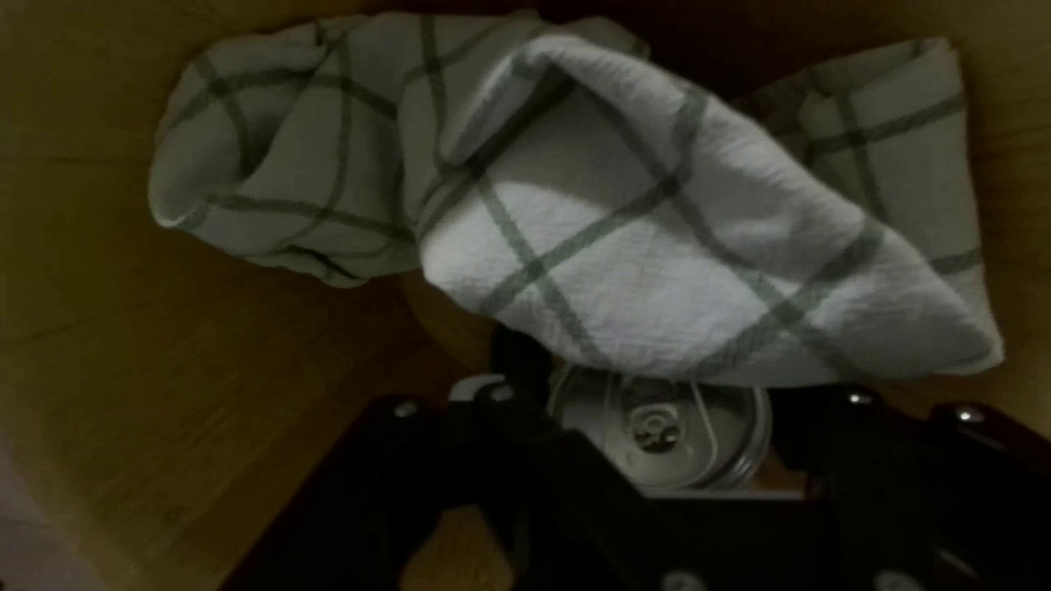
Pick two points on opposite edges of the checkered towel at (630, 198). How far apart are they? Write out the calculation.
True size ~ 20.1 cm
Edge pixels: (152, 168), (976, 221)
Apparent size = sqrt((976 - 152)**2 + (221 - 168)**2) = 826 px
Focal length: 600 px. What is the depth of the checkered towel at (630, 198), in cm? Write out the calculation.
Depth = focal length * true size / apparent size = 600 * 20.1 / 826 = 14.6 cm
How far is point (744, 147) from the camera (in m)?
0.110
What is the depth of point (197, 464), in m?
0.205
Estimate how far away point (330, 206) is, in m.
0.178
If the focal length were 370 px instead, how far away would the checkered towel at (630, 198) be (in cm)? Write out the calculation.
Depth = focal length * true size / apparent size = 370 * 20.1 / 826 = 9.0 cm
